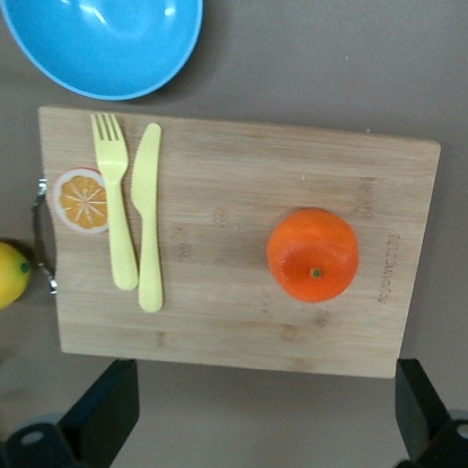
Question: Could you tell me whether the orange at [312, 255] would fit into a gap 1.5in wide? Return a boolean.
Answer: False

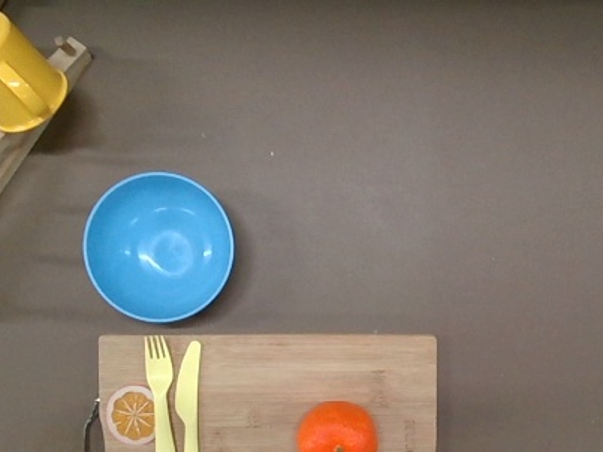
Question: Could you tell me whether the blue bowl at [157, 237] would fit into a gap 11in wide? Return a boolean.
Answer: True

